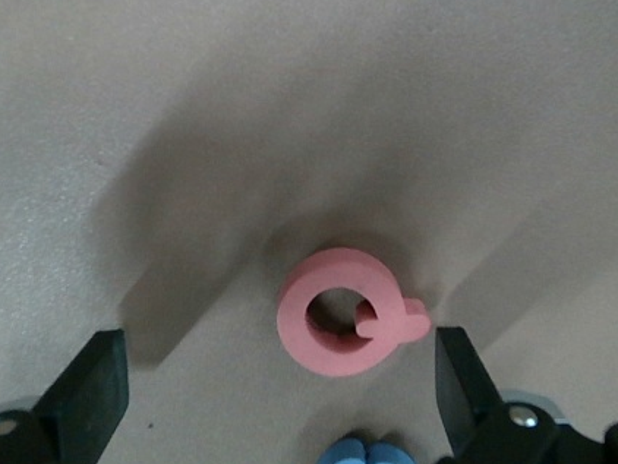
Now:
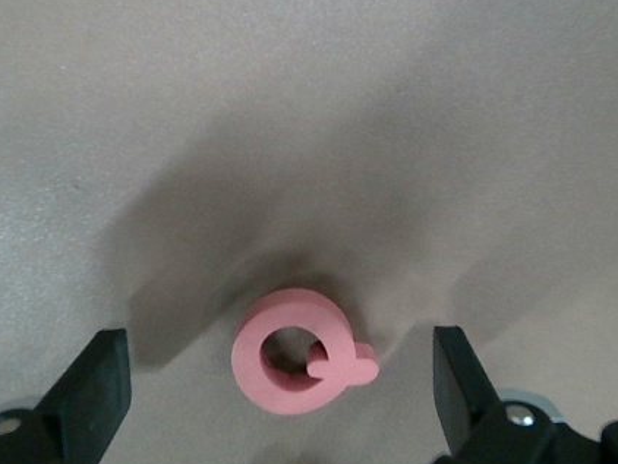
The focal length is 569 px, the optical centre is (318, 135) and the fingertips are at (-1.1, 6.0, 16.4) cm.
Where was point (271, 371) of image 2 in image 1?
[319, 334]
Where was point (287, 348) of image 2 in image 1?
[333, 309]
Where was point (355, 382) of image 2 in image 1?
[407, 339]
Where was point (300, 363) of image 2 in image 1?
[349, 324]
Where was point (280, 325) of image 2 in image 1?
[324, 288]
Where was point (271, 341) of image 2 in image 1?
[317, 304]
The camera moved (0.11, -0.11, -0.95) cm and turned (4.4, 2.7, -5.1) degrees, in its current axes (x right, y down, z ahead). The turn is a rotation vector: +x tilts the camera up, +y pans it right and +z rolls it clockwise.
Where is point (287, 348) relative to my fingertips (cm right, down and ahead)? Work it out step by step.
In image 1: (333, 309)
Lens distortion: small, but there's too little parallax to triangulate reliably
Depth by eye ≈ 15.7 cm
Right of the camera = (x - centre x) × depth / focal length = (287 - 318) × 15.7 / 569 = -0.9 cm
Down from the camera = (y - centre y) × depth / focal length = (348 - 135) × 15.7 / 569 = 5.9 cm
Offset = (right, down, depth) - fingertips = (-0.9, 5.9, 15.7) - (-1.1, 6.0, 16.4) = (0.2, -0.1, -0.7) cm
If I closed now, would that point be between the fingertips? yes
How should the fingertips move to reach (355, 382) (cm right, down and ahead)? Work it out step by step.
In image 1: (407, 339)
Lens distortion: small
Without the rotation = (407, 339) rotated by (-4.4, -2.7, 5.1) degrees = (361, 395)
Shift in y = 395 - 382 = 13 px
Pixels from centre = 395 - 135 = 260 px
Depth = (focal length × move down - pixels from centre × move ahead) / shift = (569 × (-0.11) - 260 × (-0.95)) / 13 = (-62.59 - (-247)) / 13 = 184.41 / 13 = 14.2 cm
Right of the camera = (x - centre x) × depth / focal length = (355 - 318) × 14.2 / 569 = 0.9 cm
Down from the camera = (y - centre y) × depth / focal length = (382 - 135) × 14.2 / 569 = 6.2 cm
Offset = (right, down, depth) - fingertips = (0.9, 6.2, 14.2) - (-1.1, 6.0, 16.4) = (2.0, 0.2, -2.2) cm
If I closed now, would that point be between the fingertips? yes
